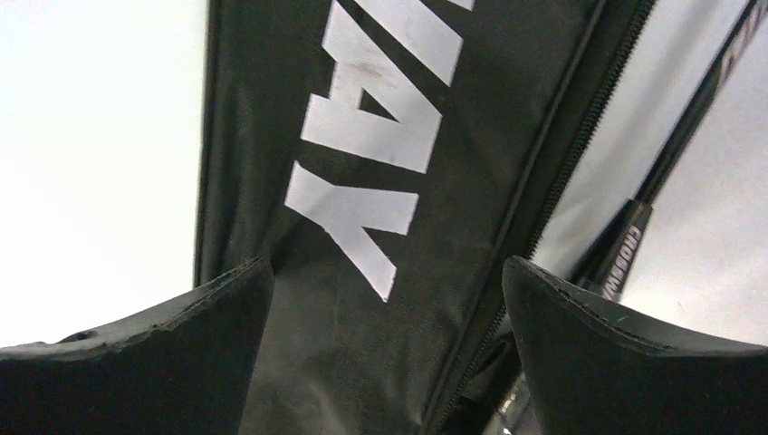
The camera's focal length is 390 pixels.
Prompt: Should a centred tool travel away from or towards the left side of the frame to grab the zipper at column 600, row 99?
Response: away from

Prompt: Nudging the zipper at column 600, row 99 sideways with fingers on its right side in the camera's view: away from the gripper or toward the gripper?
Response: toward the gripper

